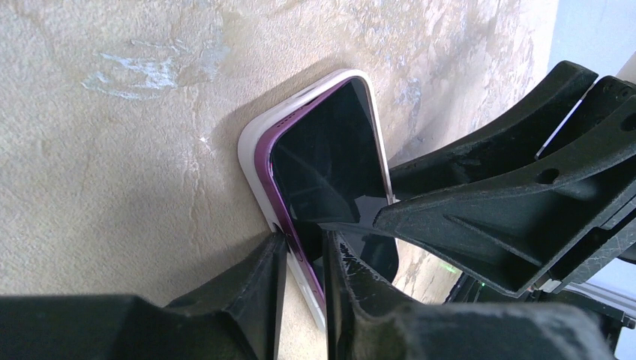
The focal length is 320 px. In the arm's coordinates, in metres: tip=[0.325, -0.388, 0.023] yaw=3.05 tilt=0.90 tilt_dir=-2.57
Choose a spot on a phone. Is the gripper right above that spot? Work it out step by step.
Phone: pixel (314, 168)
Spot straight below the gripper: (305, 237)
Error right in the image ≈ 0.004 m
Error up in the image ≈ 0.033 m
Image right, in the arm's axes = (cos(yaw), sin(yaw)) = (cos(3.05), sin(3.05)) = (-0.996, 0.091)
Image up, in the arm's axes = (-sin(yaw), cos(yaw)) = (-0.091, -0.996)
Move = error right · image right + error up · image up = 0.004 · (-0.996, 0.091) + 0.033 · (-0.091, -0.996) = (-0.007, -0.033) m
Goal = tip + move = (0.325, -0.388) + (-0.007, -0.033) = (0.318, -0.421) m
Length of the move = √((-0.007)² + (-0.033)²) = 0.034 m
Lined up (within 0.02 m)? 0.034 ≥ 0.02, so no
